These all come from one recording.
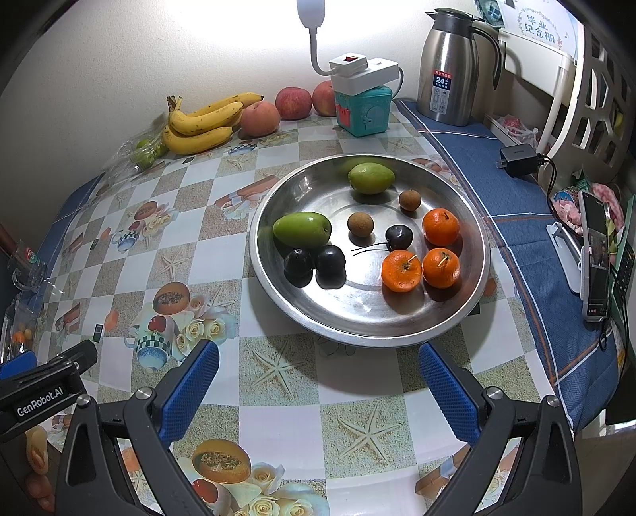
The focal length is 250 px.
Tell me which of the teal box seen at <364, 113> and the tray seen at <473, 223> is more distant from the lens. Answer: the teal box
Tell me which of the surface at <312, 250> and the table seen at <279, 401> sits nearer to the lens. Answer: the table seen at <279, 401>
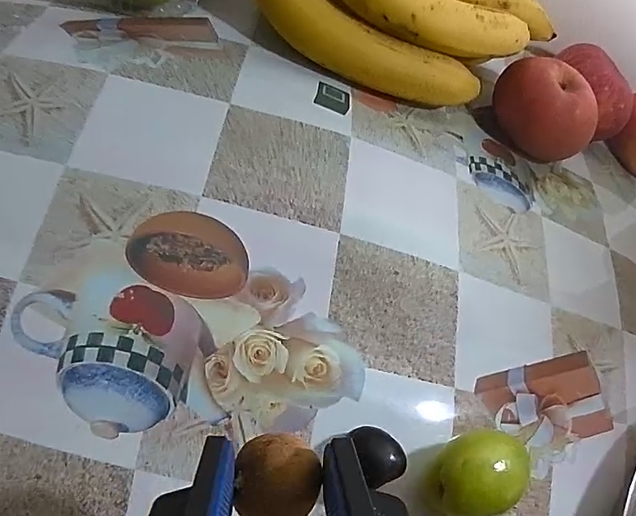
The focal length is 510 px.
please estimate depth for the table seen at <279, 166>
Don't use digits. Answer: two hundred forty-nine millimetres
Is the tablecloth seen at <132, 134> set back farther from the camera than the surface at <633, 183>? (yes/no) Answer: no
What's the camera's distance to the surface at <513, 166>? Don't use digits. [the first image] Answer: two hundred seventy-seven millimetres
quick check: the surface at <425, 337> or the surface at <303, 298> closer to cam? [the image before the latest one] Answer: the surface at <425, 337>
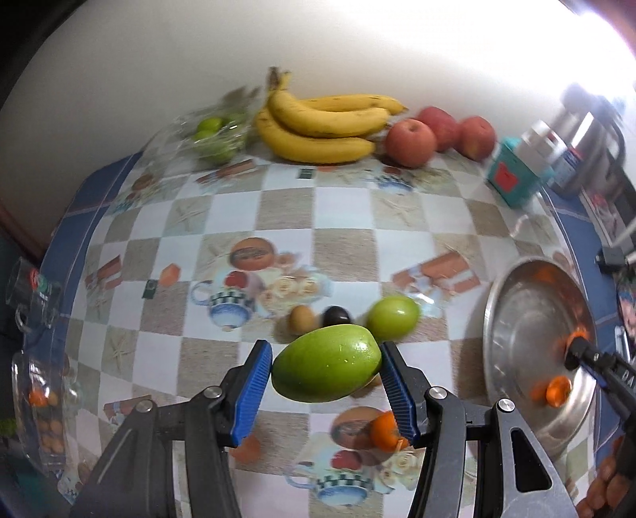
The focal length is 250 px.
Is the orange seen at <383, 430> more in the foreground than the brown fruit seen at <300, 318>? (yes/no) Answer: yes
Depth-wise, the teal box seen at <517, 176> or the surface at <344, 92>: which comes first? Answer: the teal box seen at <517, 176>
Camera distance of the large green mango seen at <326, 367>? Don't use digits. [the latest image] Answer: ninety-three millimetres
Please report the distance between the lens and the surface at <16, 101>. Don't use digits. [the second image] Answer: two hundred eighteen millimetres
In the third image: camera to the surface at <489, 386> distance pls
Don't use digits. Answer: one hundred fifty-nine millimetres
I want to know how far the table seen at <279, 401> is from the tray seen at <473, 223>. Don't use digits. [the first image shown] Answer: two hundred fifty-one millimetres
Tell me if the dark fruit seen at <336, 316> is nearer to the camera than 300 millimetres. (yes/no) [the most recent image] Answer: yes
